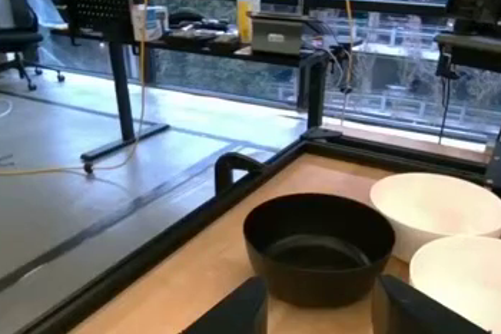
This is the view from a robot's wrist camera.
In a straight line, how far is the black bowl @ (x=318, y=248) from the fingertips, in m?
0.440
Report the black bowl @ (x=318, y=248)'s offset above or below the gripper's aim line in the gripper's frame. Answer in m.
0.165 down
